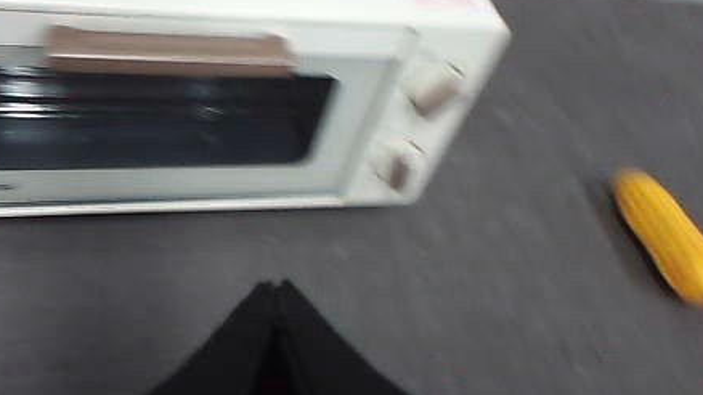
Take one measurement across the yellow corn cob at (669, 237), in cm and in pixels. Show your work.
True span ≈ 4.2 cm
Edge pixels: (650, 254), (691, 220)
Span in pixels = √((691 − 650)² + (254 − 220)²) = 53 px
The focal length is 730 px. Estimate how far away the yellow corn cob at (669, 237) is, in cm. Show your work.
Depth = focal length × true span / span in pixels = 730 × 4.2 / 53 = 57.8 cm
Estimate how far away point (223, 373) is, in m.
0.095
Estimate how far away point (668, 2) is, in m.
0.951
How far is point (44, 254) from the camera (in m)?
0.507
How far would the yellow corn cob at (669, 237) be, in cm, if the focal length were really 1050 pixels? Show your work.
Depth = focal length × true span / span in pixels = 1050 × 4.2 / 53 = 83.2 cm
